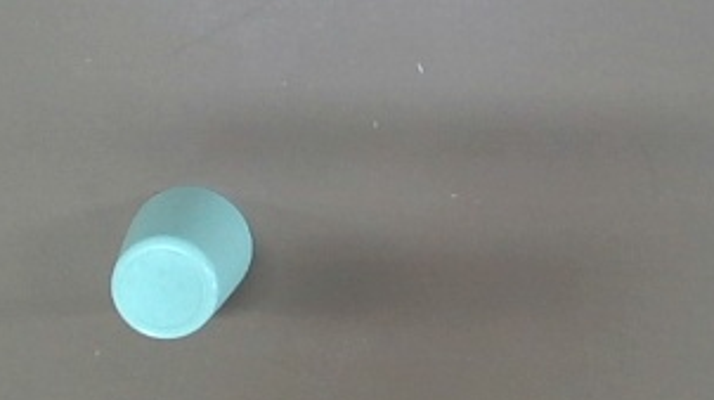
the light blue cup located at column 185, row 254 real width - 6.3 centimetres
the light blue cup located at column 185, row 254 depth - 47.6 centimetres
